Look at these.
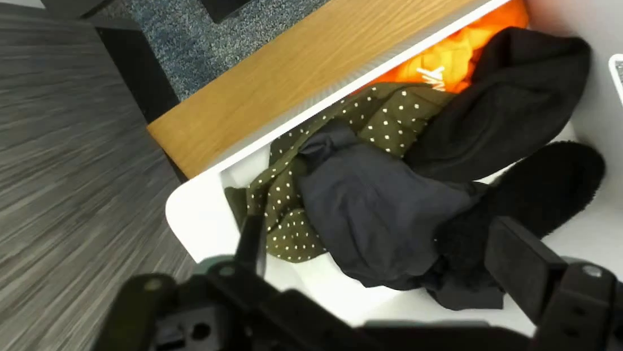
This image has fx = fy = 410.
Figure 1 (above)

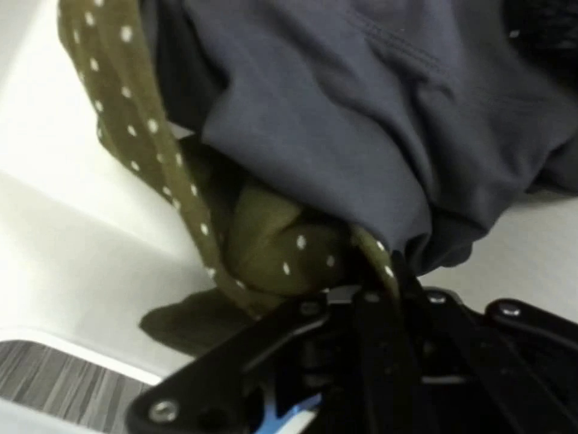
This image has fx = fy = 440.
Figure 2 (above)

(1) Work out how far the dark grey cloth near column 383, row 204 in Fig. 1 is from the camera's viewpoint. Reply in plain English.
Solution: Somewhere near 42.3 cm.
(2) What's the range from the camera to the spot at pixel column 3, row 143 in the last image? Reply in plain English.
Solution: Roughly 21.1 cm.
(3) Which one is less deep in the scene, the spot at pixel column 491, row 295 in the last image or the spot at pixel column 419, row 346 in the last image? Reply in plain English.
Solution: Going with the spot at pixel column 419, row 346 in the last image.
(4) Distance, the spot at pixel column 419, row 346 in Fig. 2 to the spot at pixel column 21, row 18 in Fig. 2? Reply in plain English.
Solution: Roughly 20.7 cm.
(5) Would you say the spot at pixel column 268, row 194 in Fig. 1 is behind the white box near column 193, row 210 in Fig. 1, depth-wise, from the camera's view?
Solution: Yes
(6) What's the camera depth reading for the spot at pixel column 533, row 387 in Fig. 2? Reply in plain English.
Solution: Looks like 8.3 cm.
